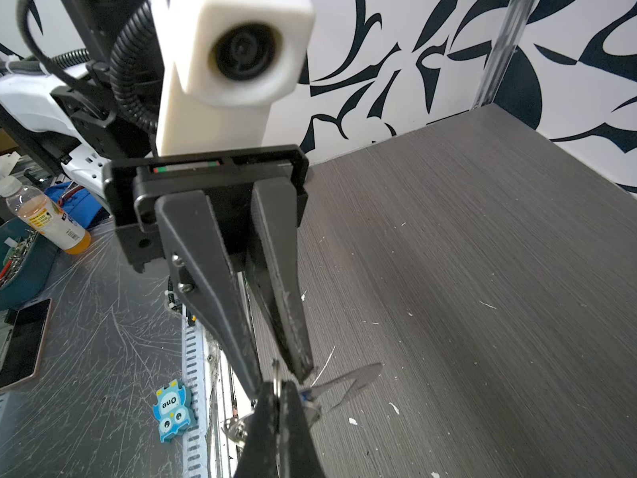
**Need depth of point (328, 40) from the camera. Report lengths in centimetres.**
57.3

**point (260, 262) further from lens than point (401, 125)**
No

**Which one is deeper in the image, point (424, 272) or point (498, 341)?**
point (424, 272)

**When you look at this picture and think about how far things are from the camera, which would you say is nearer, point (396, 361) or point (441, 105)?**
point (396, 361)

